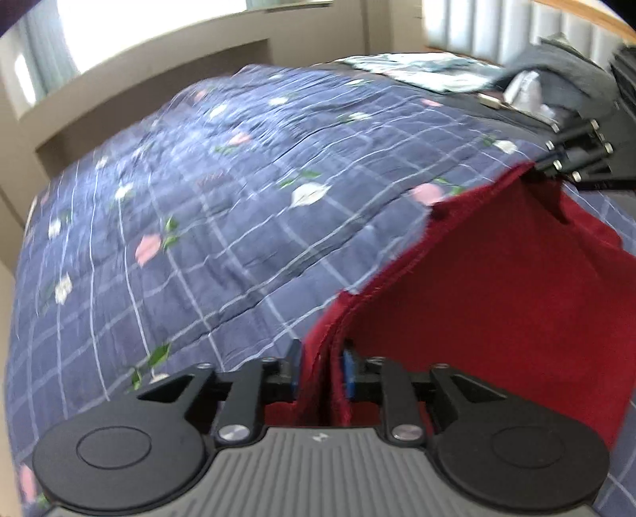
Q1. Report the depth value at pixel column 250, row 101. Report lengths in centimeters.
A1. 64 centimetres

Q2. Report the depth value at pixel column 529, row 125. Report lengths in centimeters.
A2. 55 centimetres

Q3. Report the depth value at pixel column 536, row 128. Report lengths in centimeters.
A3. 54 centimetres

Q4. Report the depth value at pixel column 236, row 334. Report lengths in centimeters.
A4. 24 centimetres

